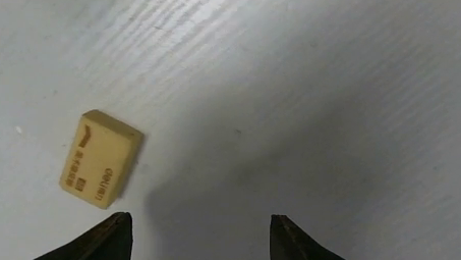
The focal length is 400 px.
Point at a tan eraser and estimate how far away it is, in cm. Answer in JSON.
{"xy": [100, 158], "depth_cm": 15.0}
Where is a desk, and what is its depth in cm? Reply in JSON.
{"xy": [353, 52], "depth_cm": 13.6}
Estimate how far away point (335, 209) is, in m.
0.158
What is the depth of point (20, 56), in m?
0.152
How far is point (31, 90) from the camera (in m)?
0.157
